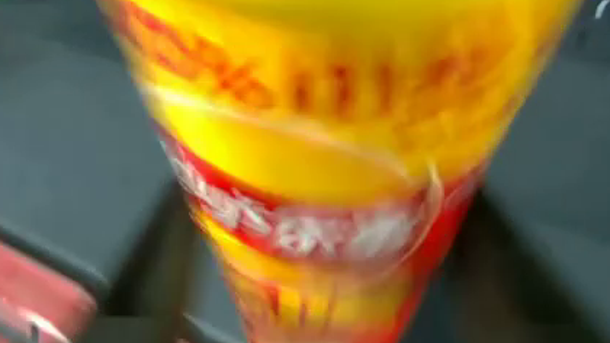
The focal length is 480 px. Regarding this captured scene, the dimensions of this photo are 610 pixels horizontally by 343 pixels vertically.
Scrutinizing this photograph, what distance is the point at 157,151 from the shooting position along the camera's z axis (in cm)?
29.5

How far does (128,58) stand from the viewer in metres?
0.350

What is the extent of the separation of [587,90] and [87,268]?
33.8cm

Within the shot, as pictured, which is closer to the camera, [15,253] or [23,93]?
[15,253]

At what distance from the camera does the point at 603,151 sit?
1.011 ft

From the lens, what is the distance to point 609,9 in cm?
33.5

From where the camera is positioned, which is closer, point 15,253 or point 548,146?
point 15,253

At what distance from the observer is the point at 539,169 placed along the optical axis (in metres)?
0.297

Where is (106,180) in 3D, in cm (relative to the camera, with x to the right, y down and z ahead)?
(-11.7, 0.6, 27.9)

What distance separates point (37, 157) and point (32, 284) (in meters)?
0.082

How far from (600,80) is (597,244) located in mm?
140

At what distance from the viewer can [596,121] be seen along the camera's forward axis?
324 mm

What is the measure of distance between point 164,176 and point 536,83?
0.845 ft

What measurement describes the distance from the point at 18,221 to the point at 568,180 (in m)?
0.318

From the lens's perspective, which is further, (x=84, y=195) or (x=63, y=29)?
(x=63, y=29)

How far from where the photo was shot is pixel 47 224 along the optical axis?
0.258 meters

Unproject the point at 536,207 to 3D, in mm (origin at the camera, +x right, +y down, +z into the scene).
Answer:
(132, 21, 279)

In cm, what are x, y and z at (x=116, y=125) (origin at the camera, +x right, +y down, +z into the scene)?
(-12.2, -2.9, 30.8)

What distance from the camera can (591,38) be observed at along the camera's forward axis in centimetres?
34.9

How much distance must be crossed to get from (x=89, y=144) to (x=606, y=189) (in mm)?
313

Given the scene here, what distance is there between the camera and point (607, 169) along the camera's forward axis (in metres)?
0.299
